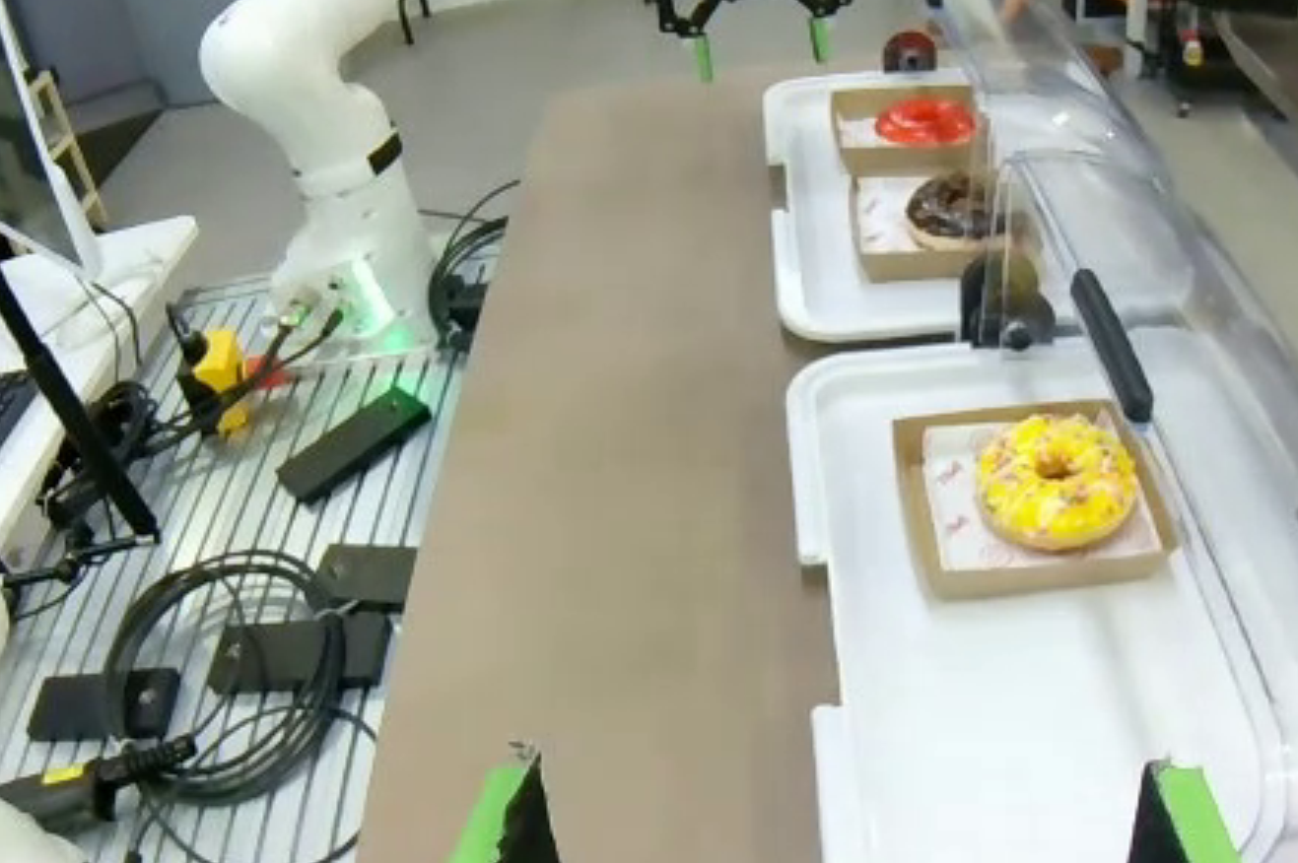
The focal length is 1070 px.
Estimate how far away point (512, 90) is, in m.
3.208
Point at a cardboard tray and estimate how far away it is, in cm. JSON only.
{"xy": [1142, 545], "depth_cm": 58.3}
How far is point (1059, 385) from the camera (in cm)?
68.1
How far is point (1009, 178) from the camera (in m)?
0.595
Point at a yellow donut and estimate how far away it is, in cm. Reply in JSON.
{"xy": [1059, 489], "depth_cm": 59.9}
